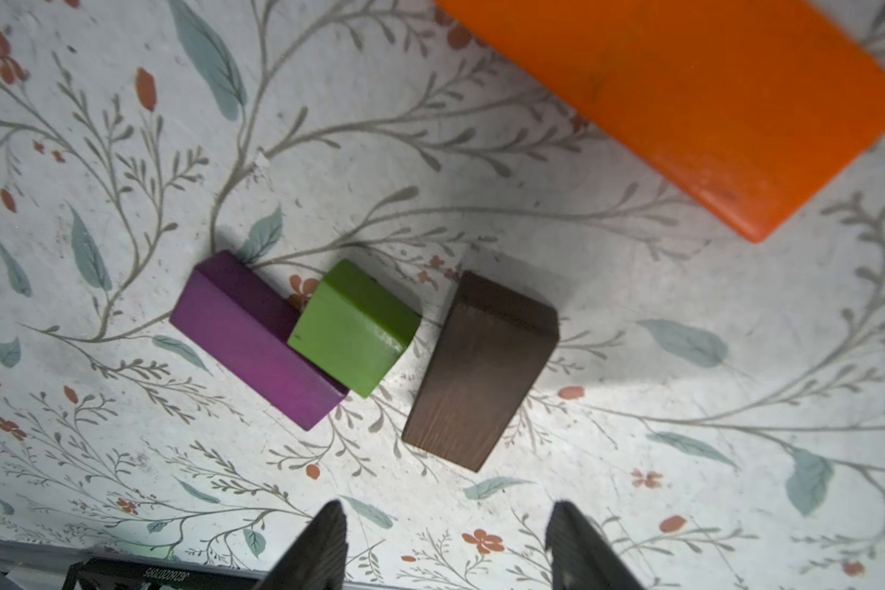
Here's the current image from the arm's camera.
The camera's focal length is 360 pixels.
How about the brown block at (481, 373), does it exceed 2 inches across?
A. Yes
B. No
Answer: B
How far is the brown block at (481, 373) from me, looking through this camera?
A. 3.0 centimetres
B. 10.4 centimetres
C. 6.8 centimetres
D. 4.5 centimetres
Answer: B
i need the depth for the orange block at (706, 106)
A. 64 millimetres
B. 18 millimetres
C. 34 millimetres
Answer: A
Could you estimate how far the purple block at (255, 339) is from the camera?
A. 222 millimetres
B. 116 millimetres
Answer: B
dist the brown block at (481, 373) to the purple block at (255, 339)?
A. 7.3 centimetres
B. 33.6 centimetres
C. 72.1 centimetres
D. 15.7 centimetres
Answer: A
